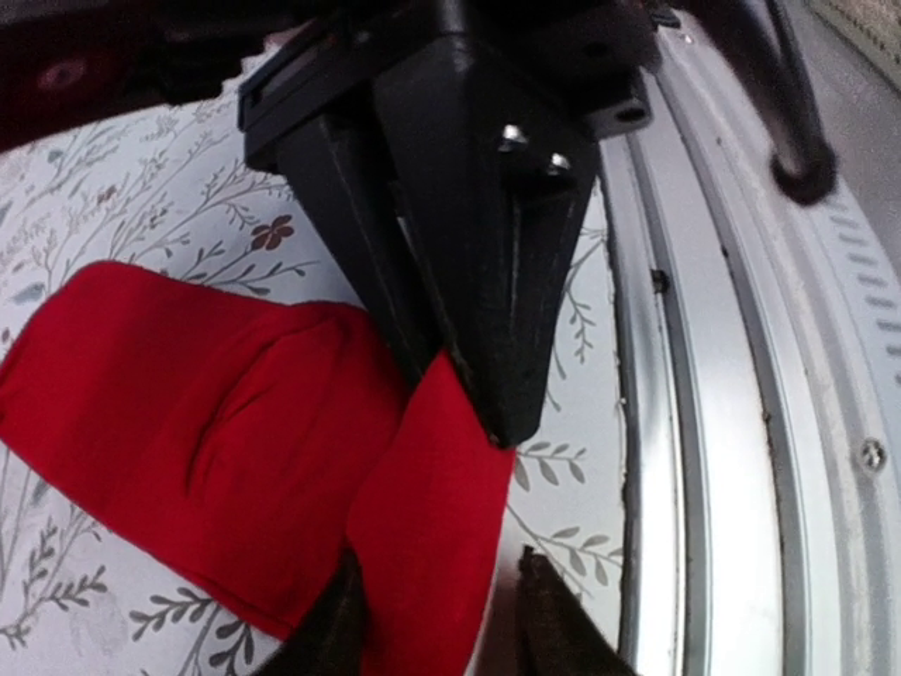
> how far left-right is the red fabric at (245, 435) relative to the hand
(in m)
0.052m to the left
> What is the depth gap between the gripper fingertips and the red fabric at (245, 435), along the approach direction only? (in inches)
1.1in
